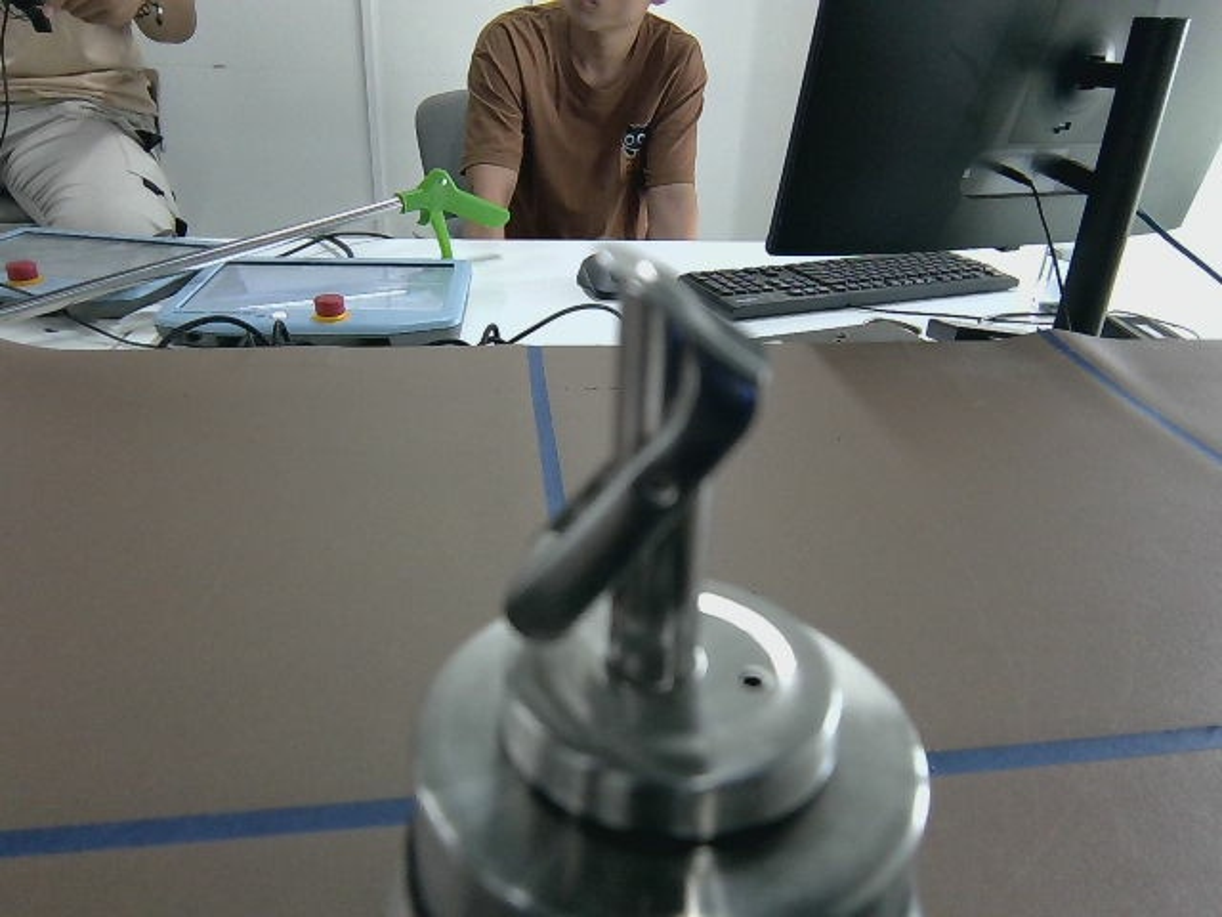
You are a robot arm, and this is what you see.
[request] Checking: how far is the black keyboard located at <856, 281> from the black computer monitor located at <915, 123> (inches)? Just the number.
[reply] 15.8
